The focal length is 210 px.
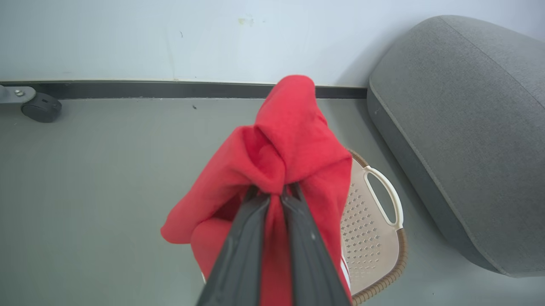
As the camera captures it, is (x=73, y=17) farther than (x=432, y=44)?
No

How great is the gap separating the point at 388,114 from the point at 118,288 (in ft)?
2.209

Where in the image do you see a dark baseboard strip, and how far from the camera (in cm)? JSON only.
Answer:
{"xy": [127, 89], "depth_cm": 46.7}

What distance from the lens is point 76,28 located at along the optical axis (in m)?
0.345

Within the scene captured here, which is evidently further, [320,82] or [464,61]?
[320,82]

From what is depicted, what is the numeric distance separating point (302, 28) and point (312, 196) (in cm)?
48.3

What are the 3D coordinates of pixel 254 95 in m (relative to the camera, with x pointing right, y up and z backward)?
(-0.051, 0.191, -0.584)

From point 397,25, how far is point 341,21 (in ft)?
0.541

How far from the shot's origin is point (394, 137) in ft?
1.768

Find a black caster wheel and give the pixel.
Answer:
(41, 109)

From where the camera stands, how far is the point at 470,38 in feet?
1.255

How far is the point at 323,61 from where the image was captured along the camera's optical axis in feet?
1.817

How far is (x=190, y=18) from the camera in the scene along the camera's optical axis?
1.266 ft

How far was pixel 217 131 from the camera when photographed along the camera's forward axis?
1.651 ft

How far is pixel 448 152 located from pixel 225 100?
0.535m

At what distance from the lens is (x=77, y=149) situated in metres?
0.398

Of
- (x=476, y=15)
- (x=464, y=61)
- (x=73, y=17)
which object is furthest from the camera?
(x=476, y=15)

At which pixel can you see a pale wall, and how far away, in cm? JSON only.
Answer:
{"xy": [170, 38], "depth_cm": 40.6}

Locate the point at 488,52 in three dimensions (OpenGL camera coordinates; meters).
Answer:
(0.406, 0.209, -0.359)

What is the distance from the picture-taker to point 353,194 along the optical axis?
0.401m
